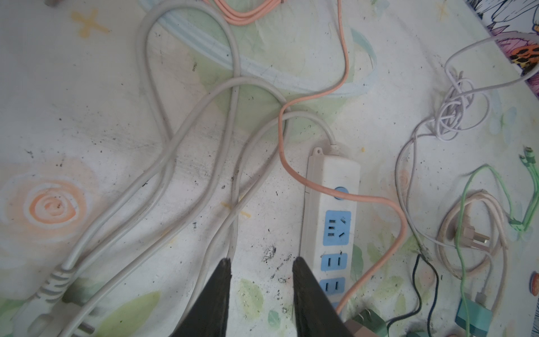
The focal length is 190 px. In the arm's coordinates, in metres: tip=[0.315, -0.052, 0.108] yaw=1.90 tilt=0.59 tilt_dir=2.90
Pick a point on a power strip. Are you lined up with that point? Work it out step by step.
Power strip: pixel (332, 172)
Spot straight below the gripper: (230, 224)
Gap right in the image ≈ 0.102 m
Gap up in the image ≈ 0.042 m
Image right, in the arm's axes = (cos(yaw), sin(yaw)) = (cos(1.90), sin(1.90)) = (-0.323, 0.946)
Image up, in the arm's axes = (-sin(yaw), cos(yaw)) = (-0.946, -0.323)
Move = gap right × image right + gap up × image up = 0.102 × (-0.323, 0.946) + 0.042 × (-0.946, -0.323) = (-0.073, 0.083) m
New position = tip + move = (0.315, -0.052) + (-0.073, 0.083) = (0.242, 0.031) m
Length of the move = √((-0.073)² + 0.083²) = 0.111 m
Lined up (within 0.02 m)? 0.111 ≥ 0.02, so no
